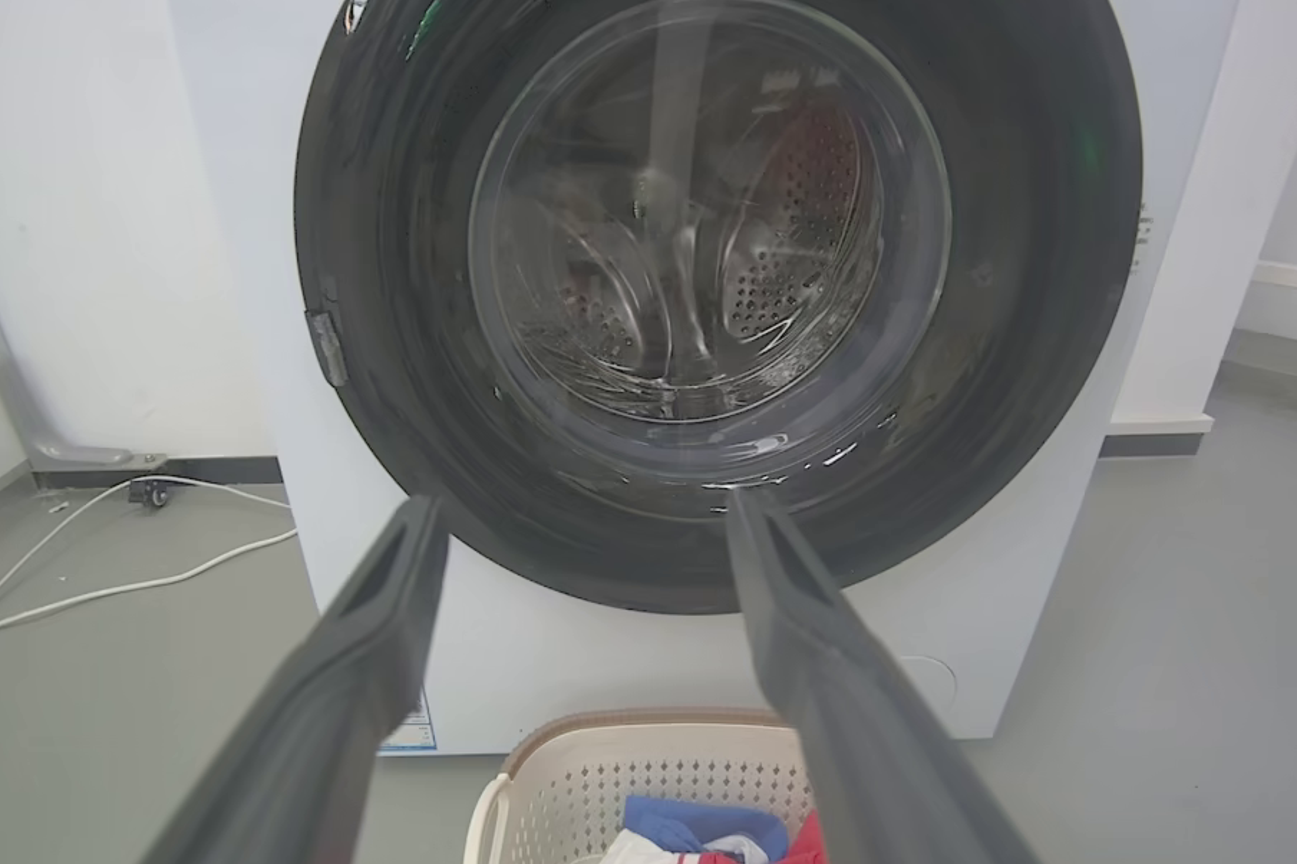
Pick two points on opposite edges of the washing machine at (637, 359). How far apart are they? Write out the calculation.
Actual size: about 59.5 cm
Opposite edges: (260, 359), (1126, 359)
Size in the image = 1126 - 260 = 866 px
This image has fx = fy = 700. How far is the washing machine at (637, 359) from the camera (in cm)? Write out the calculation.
Depth = focal length * actual size / size in the image = 700 * 59.5 / 866 = 48.1 cm
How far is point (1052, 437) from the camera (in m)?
0.508
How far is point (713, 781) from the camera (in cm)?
57.2
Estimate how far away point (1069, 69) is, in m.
0.359
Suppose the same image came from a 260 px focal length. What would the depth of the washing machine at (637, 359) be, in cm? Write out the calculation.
Depth = focal length * actual size / size in the image = 260 * 59.5 / 866 = 17.9 cm
